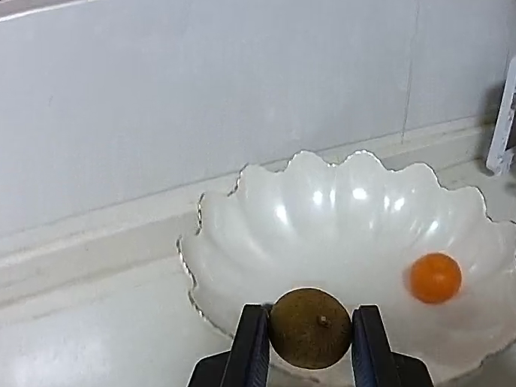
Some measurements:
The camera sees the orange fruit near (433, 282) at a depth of 37 centimeters.
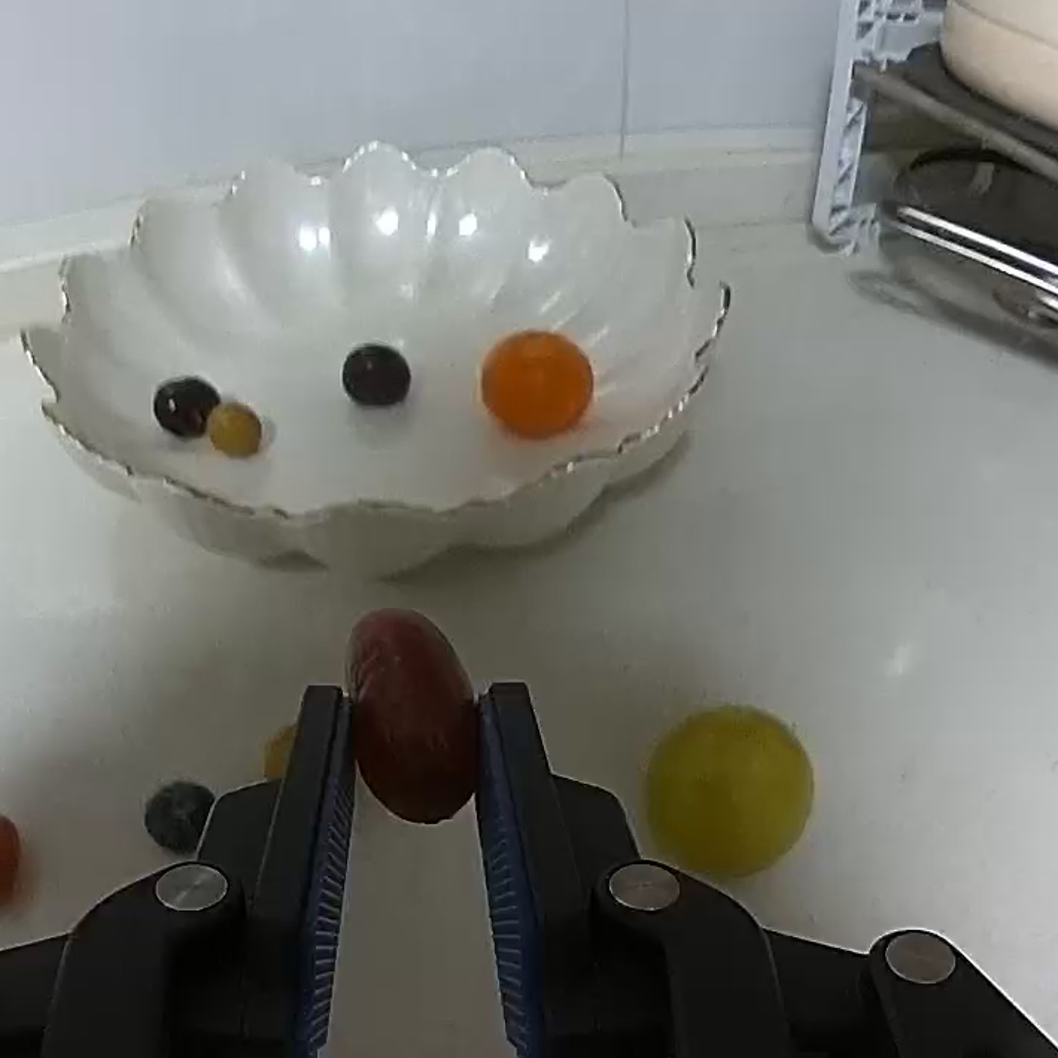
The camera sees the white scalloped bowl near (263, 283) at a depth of 46 centimeters.
